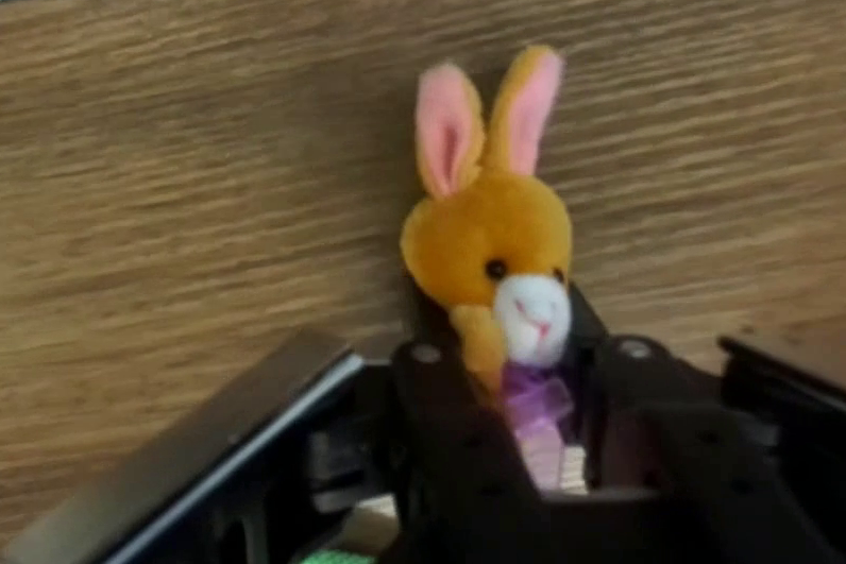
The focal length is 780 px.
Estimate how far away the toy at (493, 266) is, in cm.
14.5
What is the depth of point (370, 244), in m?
0.165
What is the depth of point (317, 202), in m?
0.161
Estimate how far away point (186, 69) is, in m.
0.152
